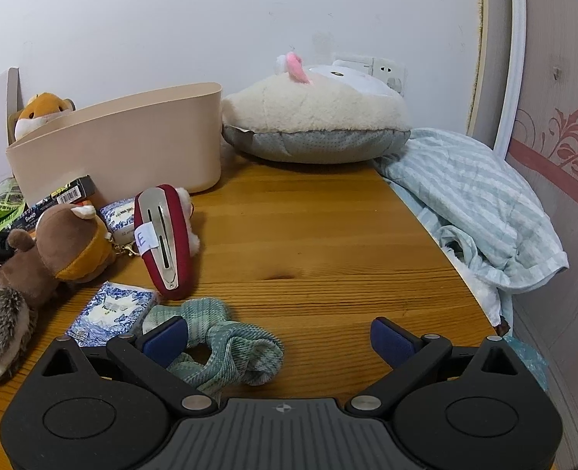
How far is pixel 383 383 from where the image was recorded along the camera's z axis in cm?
6.3

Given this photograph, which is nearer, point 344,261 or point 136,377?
point 136,377

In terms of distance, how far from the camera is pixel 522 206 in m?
0.283

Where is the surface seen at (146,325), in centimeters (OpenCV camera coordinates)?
(-8.5, 5.2, 15.0)

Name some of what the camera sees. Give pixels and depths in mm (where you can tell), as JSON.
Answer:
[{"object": "blue tissue pack", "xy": [111, 310], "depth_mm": 163}, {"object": "striped blue cloth", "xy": [476, 203], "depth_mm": 335}, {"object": "green scrunchie", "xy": [226, 349]}, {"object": "red hair clip", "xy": [165, 237], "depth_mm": 212}]

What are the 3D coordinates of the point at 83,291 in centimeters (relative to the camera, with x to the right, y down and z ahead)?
(-17.5, 4.5, 19.7)

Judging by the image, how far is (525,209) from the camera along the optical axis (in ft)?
0.913

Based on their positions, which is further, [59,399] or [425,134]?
[425,134]

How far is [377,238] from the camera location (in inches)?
10.54

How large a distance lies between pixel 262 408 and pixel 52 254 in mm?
202

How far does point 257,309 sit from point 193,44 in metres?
0.563

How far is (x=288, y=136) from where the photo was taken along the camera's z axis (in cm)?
33.3

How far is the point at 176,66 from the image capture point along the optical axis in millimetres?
501

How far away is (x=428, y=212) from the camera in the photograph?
1.281 ft

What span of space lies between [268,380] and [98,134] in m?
0.278

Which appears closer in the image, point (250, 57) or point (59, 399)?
point (59, 399)

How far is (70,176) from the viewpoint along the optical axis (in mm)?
251

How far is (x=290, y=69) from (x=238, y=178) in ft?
0.515
